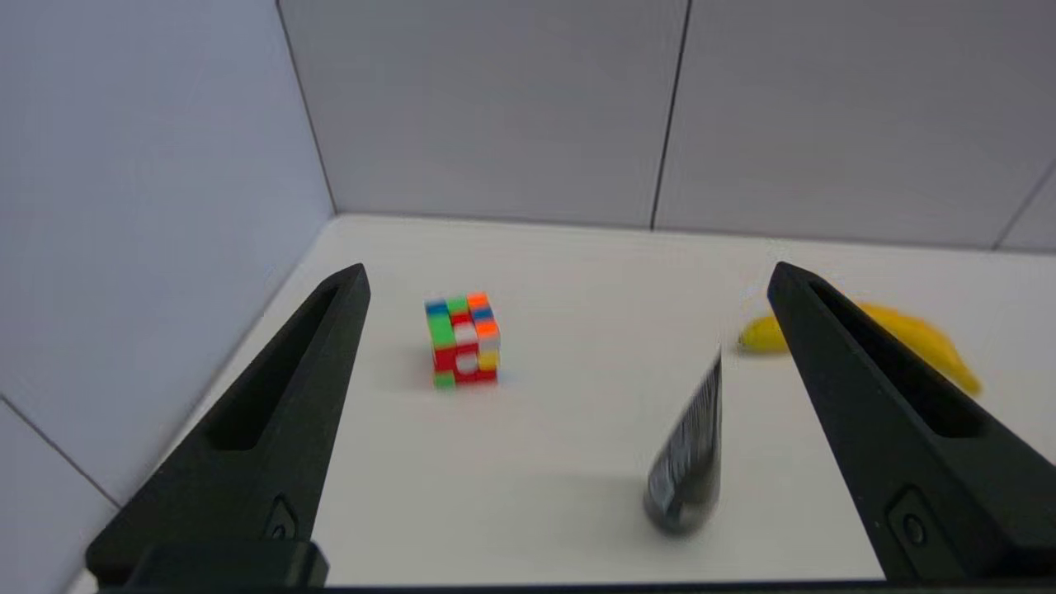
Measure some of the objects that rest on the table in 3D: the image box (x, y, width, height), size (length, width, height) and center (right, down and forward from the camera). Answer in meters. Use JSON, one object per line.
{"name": "colorful rubik's cube", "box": [425, 293, 75, 94], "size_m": [0.056, 0.051, 0.057], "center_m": [-0.056, 0.043, 0.468]}

